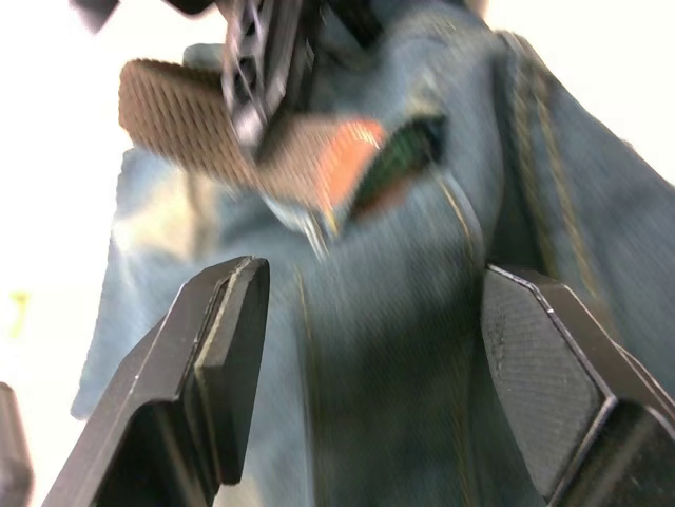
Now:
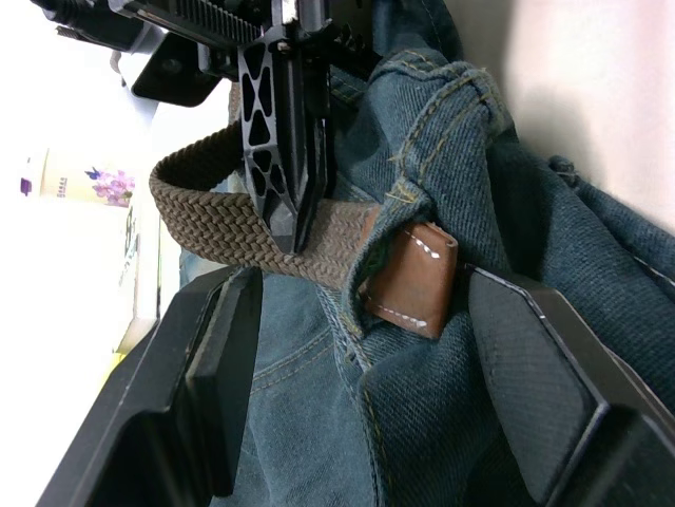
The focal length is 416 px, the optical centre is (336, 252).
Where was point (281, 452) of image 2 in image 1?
hidden
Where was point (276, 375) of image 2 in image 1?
hidden
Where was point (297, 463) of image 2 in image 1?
hidden
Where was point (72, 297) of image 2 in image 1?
out of view
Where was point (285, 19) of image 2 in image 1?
out of view
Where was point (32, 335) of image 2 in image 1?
out of view
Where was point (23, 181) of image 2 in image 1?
out of view
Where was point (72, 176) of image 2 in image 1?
out of view
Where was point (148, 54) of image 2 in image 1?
out of view
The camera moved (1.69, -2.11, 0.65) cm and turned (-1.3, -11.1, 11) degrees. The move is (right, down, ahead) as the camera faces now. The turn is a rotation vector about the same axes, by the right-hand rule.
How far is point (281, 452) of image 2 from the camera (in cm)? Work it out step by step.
In image 1: hidden, so can't triangulate
Depth ~ 20.1 cm
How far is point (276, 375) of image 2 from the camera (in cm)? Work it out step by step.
In image 1: hidden, so can't triangulate
Depth ~ 22.0 cm
